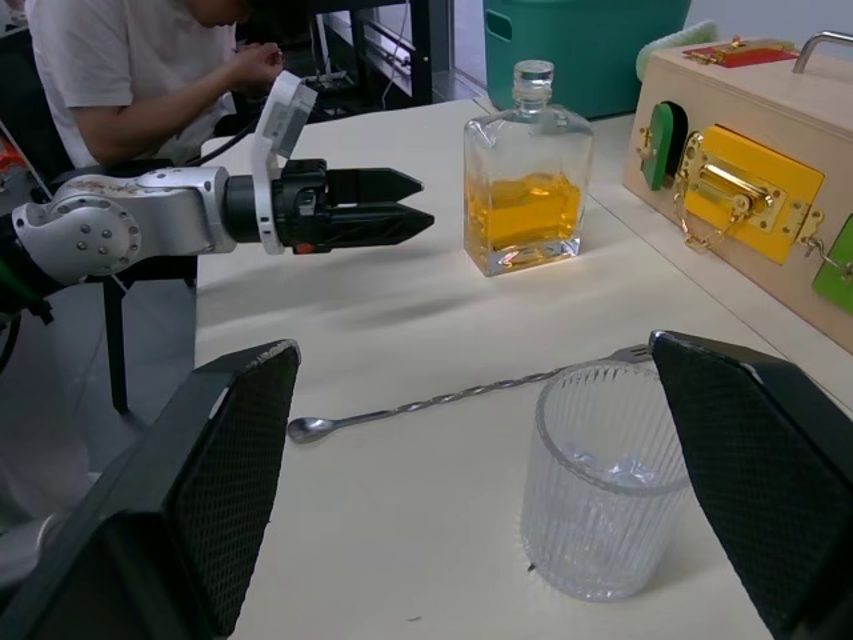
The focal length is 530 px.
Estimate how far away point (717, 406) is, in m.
0.080
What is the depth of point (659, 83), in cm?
47.5
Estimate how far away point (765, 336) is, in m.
0.372
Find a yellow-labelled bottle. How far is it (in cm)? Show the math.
Pixel: (528, 154)
Edges: (529, 62), (529, 266)
Size in the image = 266 − 62 = 204 px
Actual size ≈ 15.7 cm
Depth = focal length × actual size ÷ size in the image = 530 × 15.7 ÷ 204 = 40.8 cm
